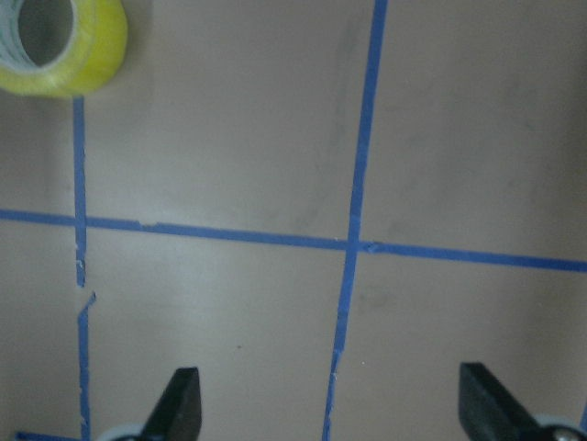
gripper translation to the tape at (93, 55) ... 16.4 centimeters to the left, 16.3 centimeters up, 17.8 centimeters forward
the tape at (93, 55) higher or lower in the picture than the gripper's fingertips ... higher
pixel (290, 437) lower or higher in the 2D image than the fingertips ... lower
